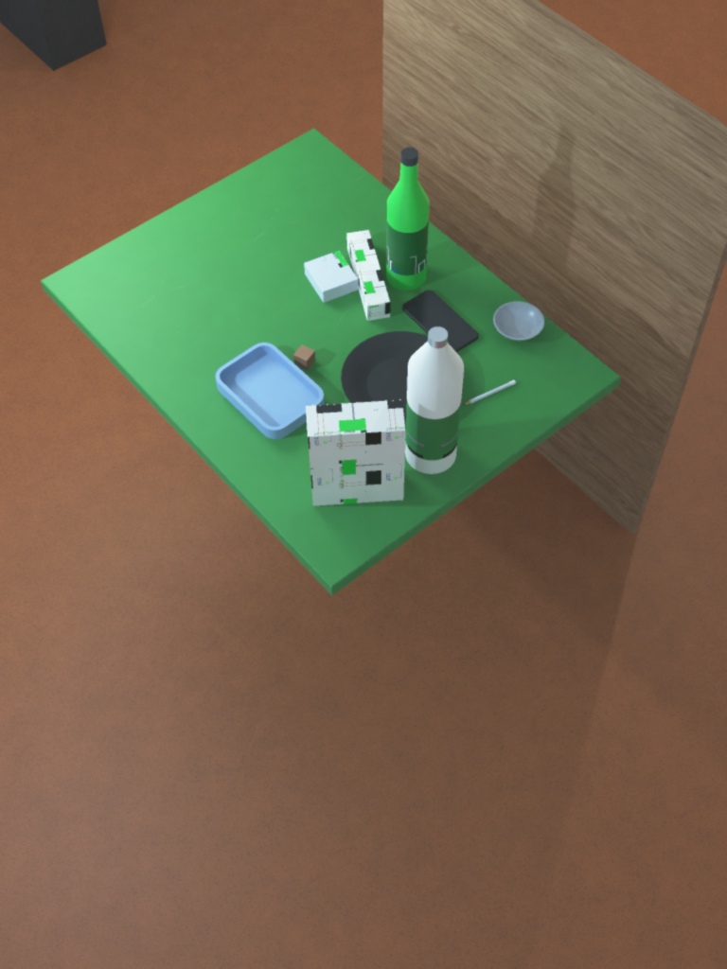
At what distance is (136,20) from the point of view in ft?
13.271

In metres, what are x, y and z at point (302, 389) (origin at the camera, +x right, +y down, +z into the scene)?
(-0.109, -0.170, 2.251)

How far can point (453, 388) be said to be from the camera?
6.465ft

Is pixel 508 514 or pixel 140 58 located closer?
pixel 508 514

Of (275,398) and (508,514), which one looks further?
(508,514)

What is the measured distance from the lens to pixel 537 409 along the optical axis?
7.300ft

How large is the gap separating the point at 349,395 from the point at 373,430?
10.81 inches

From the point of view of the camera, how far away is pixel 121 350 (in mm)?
2309

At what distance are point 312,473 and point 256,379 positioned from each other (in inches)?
12.07

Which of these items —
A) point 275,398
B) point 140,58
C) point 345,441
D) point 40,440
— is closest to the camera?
point 345,441

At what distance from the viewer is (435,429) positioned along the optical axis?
2.043 metres

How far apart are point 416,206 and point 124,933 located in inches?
58.54

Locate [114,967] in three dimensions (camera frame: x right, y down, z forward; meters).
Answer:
(-0.477, 0.923, 2.405)

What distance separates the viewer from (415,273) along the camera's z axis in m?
2.354

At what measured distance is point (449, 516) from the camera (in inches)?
117.05

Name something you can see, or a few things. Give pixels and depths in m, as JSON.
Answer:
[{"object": "bottle", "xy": [434, 404], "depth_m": 1.989}, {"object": "bowl", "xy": [519, 321], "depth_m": 2.336}]

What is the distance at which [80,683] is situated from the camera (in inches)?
107.81

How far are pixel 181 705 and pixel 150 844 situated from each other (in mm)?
305
